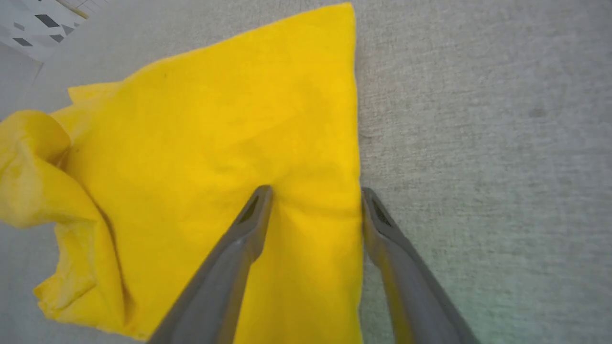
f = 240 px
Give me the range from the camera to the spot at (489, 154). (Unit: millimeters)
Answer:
84 millimeters
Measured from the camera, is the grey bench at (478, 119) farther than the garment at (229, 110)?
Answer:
no
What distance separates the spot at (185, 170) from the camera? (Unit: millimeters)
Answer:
127 millimeters
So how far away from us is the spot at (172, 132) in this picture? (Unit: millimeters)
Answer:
135 millimeters
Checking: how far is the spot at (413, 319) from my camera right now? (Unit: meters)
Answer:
0.055 meters
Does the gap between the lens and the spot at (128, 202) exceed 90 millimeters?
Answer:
yes
